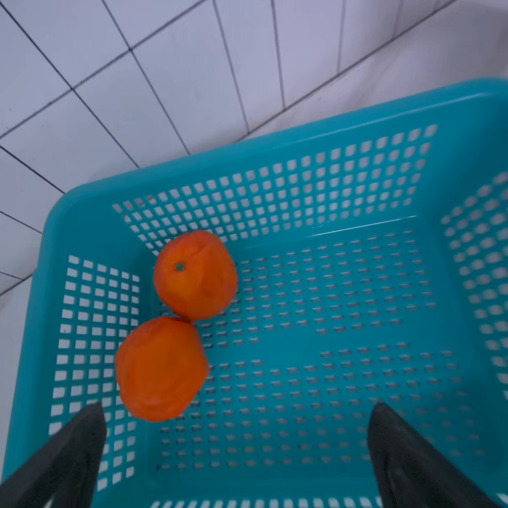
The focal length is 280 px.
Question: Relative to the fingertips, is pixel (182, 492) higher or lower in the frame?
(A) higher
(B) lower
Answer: (B) lower

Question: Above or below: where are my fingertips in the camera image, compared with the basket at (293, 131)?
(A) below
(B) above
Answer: (A) below

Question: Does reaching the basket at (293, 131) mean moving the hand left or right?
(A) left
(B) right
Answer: (B) right

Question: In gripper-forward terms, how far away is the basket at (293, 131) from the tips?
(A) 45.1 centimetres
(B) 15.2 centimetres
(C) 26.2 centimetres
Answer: (B) 15.2 centimetres

